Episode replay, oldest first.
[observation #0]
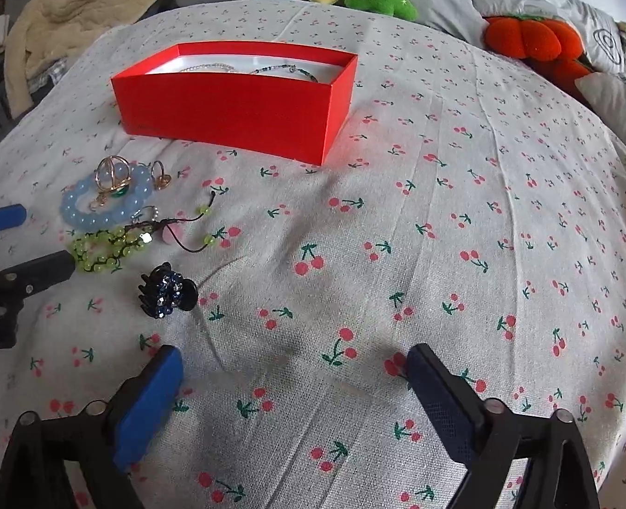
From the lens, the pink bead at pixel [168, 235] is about 14.0 centimetres away.
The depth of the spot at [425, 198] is 16.4 centimetres.
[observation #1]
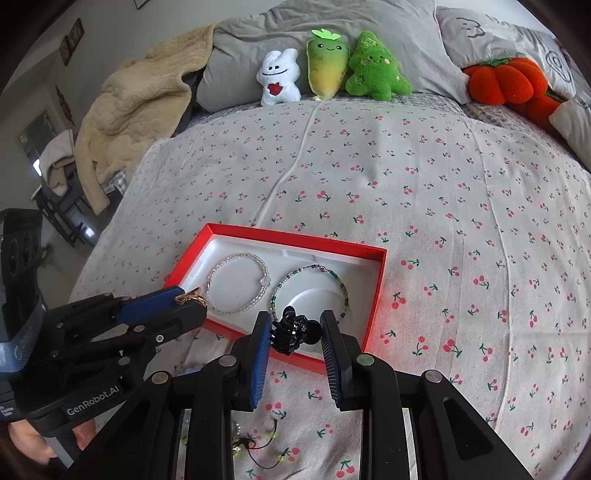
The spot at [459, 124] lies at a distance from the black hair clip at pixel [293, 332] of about 43.3 centimetres.
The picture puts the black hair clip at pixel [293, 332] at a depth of 11.0 centimetres.
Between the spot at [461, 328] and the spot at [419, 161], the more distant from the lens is the spot at [419, 161].
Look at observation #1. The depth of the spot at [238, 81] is 53.7 centimetres.
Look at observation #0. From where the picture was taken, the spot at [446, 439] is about 6.9 centimetres away.
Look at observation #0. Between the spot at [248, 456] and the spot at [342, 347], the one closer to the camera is the spot at [248, 456].
